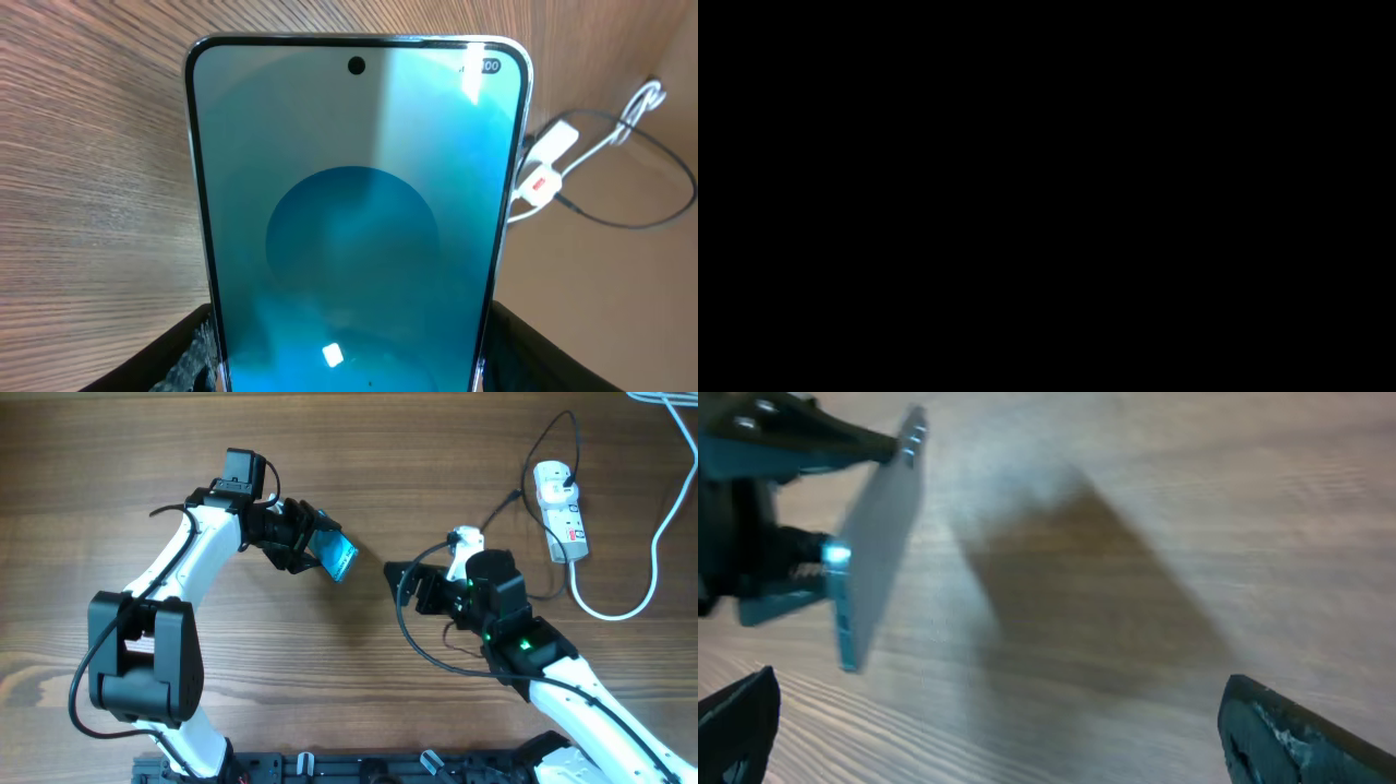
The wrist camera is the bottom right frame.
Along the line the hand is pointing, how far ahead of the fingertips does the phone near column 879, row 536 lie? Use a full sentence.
Looking down the gripper's axis, the fingertips are behind the phone near column 879, row 536 by 10.3cm.

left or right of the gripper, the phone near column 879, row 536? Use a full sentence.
In this image, the phone near column 879, row 536 sits on the gripper's left.

